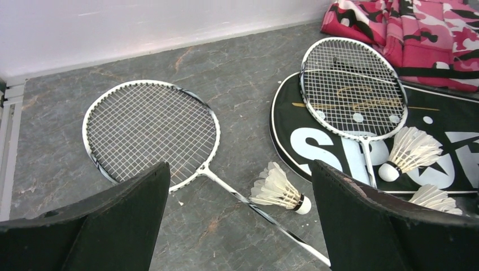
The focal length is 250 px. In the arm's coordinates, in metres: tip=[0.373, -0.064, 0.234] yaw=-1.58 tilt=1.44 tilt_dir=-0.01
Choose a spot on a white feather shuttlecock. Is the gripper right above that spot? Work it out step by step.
White feather shuttlecock: at (430, 197)
Going straight down, the gripper lands at: (241, 234)
Offset right in the image ~ 0.255 m
Offset up in the image ~ 0.038 m
Image right, in the arm's axes = (cos(yaw), sin(yaw)) = (cos(-1.58), sin(-1.58)) = (-0.009, -1.000)
Image up, in the arm's axes = (-sin(yaw), cos(yaw)) = (1.000, -0.009)
Move = offset right * image right + offset up * image up = 0.255 * (-0.009, -1.000) + 0.038 * (1.000, -0.009) = (0.036, -0.255) m
Goal = tip + move = (0.373, -0.064) + (0.036, -0.255) = (0.409, -0.319) m
Distance to move = sqrt(0.036**2 + (-0.255)**2) = 0.258 m
Lined up (within 0.02 m)? 0.258 >= 0.02, so no
